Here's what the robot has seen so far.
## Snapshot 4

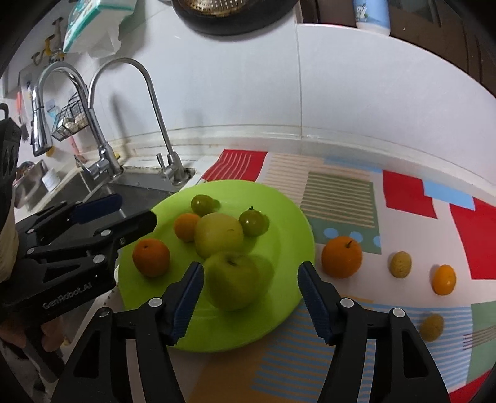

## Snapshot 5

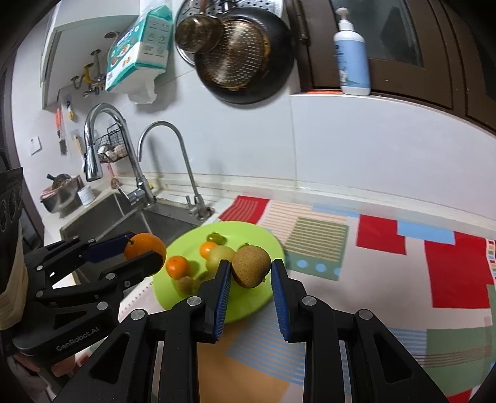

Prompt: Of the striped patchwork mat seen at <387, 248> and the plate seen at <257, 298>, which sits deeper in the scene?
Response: the striped patchwork mat

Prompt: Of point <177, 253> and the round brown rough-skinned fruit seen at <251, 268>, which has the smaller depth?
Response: the round brown rough-skinned fruit seen at <251, 268>

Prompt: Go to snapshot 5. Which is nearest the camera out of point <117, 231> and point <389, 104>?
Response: point <389, 104>

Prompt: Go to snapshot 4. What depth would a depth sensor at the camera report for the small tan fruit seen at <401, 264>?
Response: 0.142 m

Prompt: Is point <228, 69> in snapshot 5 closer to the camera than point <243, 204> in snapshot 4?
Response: nope

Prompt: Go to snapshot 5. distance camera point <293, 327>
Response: 0.066 m

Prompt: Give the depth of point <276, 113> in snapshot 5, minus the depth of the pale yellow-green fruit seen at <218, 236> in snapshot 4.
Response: 0.180 m

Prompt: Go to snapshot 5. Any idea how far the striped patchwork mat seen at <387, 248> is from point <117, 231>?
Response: 0.718 m

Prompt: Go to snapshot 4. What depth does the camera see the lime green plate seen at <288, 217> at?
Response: 0.210 m

